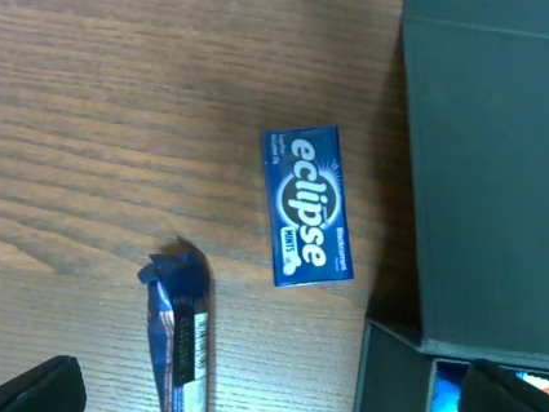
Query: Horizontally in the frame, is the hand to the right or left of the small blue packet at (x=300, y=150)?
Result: left
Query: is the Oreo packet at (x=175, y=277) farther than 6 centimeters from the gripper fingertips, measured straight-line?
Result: Yes
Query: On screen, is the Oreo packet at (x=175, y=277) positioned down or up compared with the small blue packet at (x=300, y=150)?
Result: down
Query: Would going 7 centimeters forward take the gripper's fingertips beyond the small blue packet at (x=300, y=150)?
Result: No
